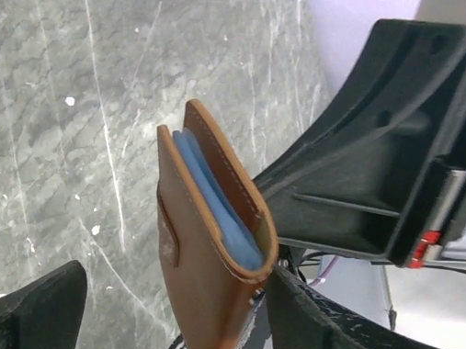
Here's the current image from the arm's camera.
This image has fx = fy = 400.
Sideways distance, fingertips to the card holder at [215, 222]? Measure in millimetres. right 14 millimetres
